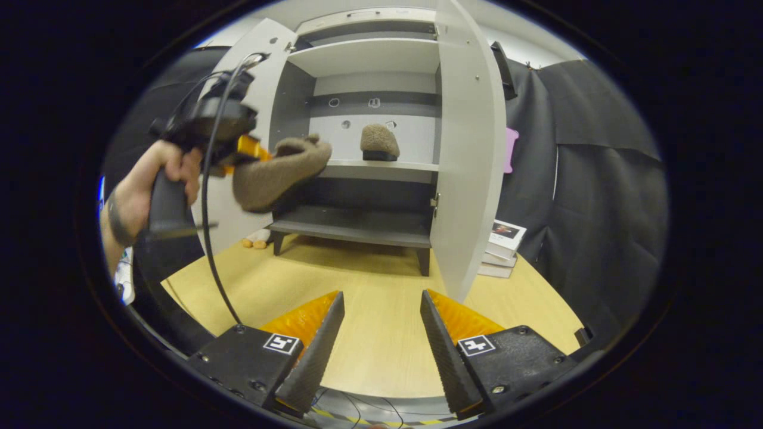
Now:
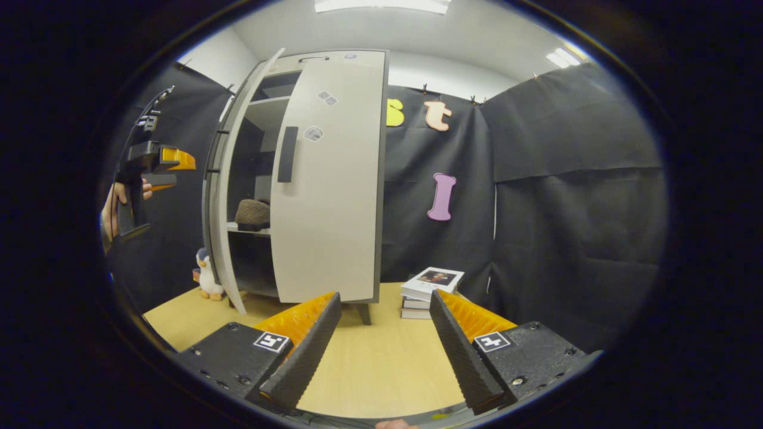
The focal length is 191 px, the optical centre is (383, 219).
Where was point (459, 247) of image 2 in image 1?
[519, 203]
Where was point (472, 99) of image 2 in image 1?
[527, 64]
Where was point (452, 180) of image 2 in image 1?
[515, 134]
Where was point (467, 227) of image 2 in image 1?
[527, 184]
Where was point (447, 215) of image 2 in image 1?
[509, 169]
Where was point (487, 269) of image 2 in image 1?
[542, 232]
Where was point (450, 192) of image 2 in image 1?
[513, 145]
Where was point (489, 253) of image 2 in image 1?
[546, 217]
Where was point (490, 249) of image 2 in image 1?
[548, 213]
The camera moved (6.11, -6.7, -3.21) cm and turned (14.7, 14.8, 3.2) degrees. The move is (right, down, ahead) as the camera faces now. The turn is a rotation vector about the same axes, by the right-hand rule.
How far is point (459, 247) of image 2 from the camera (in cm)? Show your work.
Match in image 1: (519, 203)
Lens distortion: too large to triangulate
Estimated depth ≈ 103.7 cm
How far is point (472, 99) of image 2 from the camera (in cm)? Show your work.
Match in image 1: (527, 64)
Lens distortion: too large to triangulate
Estimated depth ≈ 103.2 cm
